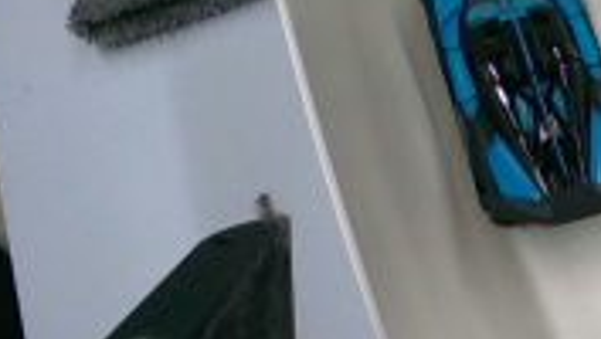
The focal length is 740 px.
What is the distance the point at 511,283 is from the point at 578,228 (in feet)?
0.120

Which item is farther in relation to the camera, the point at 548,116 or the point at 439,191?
the point at 439,191

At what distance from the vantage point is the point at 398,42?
1.142 feet

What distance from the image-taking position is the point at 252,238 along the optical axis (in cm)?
9.3

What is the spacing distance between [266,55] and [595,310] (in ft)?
0.636

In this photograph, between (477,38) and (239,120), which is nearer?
(477,38)

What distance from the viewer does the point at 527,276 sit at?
0.287 m

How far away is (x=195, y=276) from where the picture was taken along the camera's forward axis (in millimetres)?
86

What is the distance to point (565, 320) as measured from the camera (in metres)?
0.276

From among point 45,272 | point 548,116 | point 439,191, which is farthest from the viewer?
point 45,272

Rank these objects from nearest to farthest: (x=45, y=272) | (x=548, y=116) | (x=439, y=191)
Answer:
(x=548, y=116), (x=439, y=191), (x=45, y=272)

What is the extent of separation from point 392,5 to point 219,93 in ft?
0.302

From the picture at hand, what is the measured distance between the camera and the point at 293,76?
0.358m

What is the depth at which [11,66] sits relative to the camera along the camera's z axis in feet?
1.333

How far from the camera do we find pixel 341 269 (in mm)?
312

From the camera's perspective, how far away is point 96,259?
348mm

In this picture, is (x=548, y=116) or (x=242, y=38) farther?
(x=242, y=38)

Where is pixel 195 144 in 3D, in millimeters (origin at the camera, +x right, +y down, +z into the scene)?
(-46, -11, 357)

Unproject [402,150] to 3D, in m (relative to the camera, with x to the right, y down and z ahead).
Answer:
(0.045, -0.008, 0.323)

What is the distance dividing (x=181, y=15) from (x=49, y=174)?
9.7 cm

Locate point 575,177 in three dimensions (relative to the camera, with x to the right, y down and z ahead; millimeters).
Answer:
(102, 3, 261)

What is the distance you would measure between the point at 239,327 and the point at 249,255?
0.010 meters

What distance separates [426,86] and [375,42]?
33 millimetres
